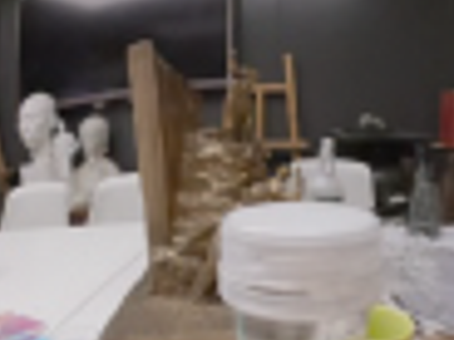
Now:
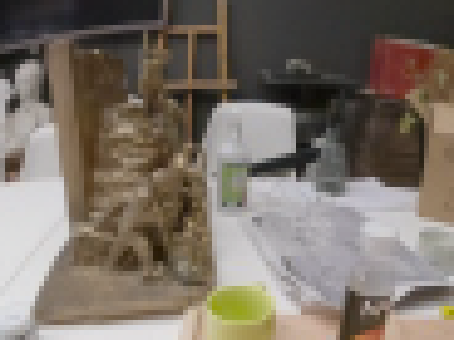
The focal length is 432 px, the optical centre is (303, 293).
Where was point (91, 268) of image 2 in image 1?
[172, 299]
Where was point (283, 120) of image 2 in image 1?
[361, 177]
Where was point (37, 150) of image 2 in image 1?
[105, 198]
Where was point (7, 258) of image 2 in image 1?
[72, 292]
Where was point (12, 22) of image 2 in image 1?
[74, 75]
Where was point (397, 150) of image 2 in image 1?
out of view
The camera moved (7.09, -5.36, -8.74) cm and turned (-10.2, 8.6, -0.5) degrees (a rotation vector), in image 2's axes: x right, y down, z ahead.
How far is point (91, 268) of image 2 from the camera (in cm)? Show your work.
Match in image 1: (172, 299)
Lens distortion: too large to triangulate
Estimated depth ≈ 63.0 cm
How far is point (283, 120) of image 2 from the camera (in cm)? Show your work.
Match in image 1: (361, 177)
Lens distortion: too large to triangulate
Estimated depth ≈ 174.1 cm
